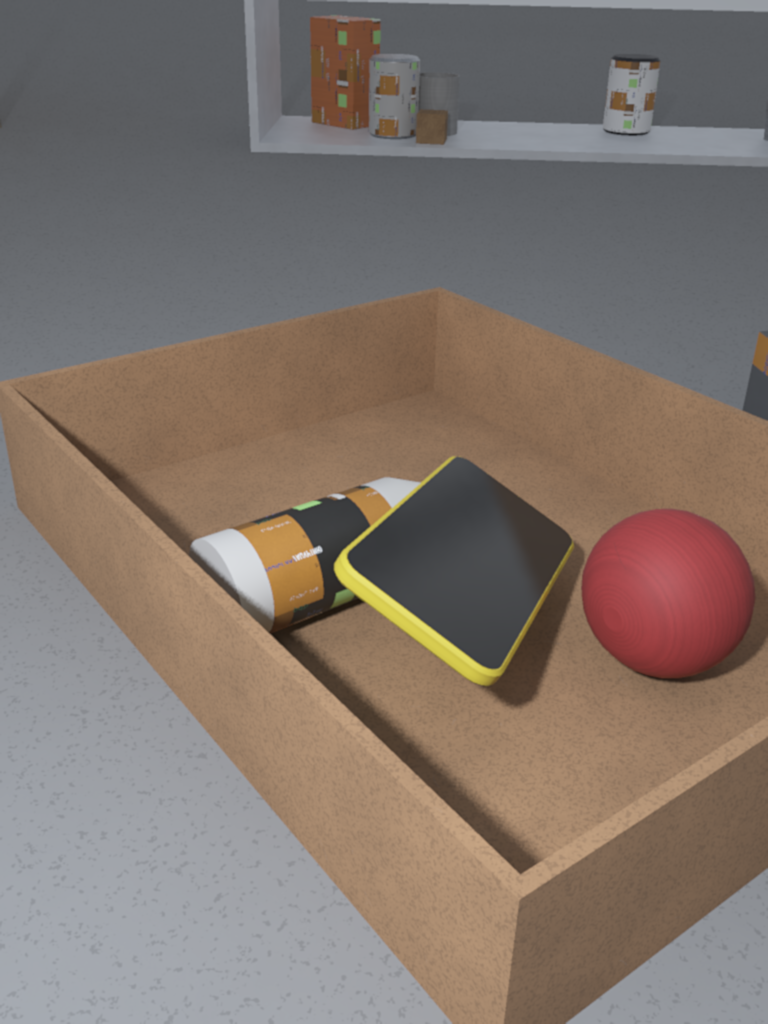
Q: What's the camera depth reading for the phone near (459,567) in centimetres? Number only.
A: 42
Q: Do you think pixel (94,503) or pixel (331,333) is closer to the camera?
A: pixel (94,503)
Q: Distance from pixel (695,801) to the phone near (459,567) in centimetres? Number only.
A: 15
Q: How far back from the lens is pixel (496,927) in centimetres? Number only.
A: 27
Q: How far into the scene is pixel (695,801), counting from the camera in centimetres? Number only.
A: 29
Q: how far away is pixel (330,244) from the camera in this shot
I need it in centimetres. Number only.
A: 105
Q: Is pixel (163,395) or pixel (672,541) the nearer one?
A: pixel (672,541)
